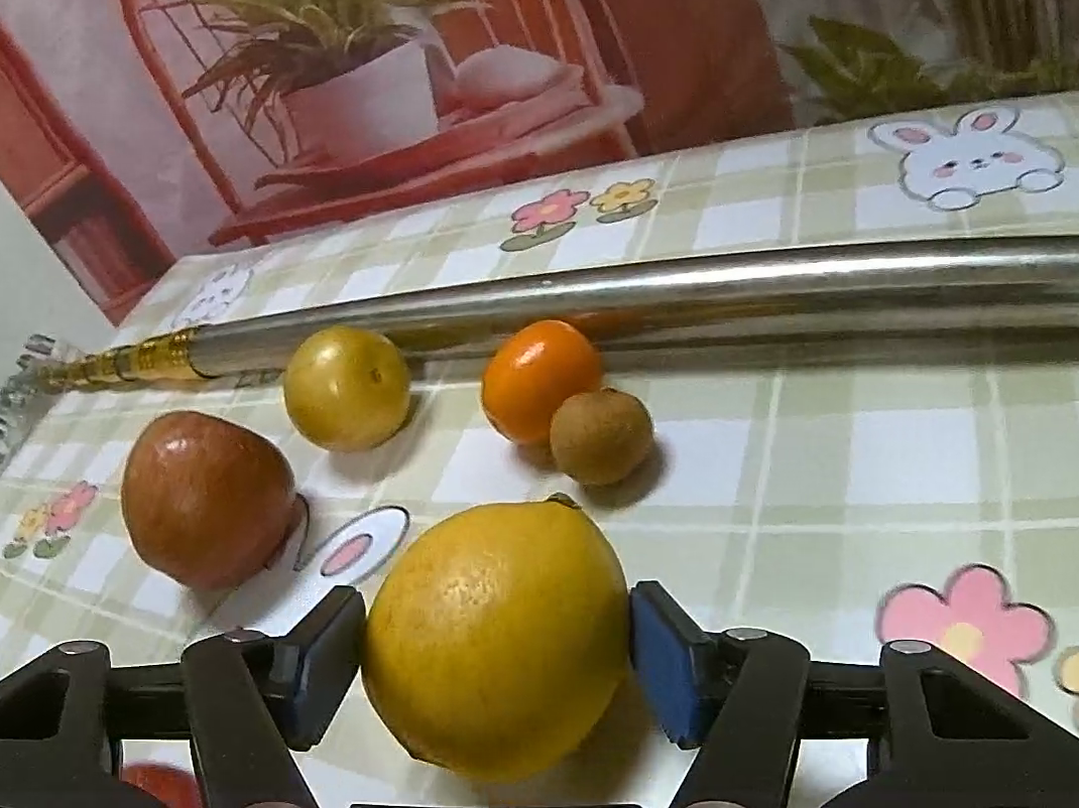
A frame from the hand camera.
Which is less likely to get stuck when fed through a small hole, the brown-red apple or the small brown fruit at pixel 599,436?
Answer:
the small brown fruit
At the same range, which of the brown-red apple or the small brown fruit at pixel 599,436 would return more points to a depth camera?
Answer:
the brown-red apple
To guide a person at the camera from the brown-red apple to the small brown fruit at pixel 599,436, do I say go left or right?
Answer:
right
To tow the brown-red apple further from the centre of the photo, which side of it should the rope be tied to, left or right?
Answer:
left
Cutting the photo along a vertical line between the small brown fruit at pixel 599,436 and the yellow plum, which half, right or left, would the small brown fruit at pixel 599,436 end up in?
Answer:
right
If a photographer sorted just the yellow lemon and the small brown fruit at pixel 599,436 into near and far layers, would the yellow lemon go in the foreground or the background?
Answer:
the foreground
